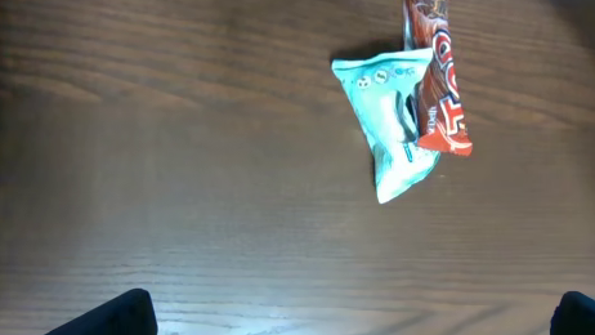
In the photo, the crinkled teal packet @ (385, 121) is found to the right of the gripper.
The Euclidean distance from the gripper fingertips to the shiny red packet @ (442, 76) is 29 cm.
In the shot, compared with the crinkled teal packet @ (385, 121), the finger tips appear lower.
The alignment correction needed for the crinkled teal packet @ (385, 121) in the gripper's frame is 3 cm to the right and 5 cm down.
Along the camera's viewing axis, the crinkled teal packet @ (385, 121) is 34 cm out.
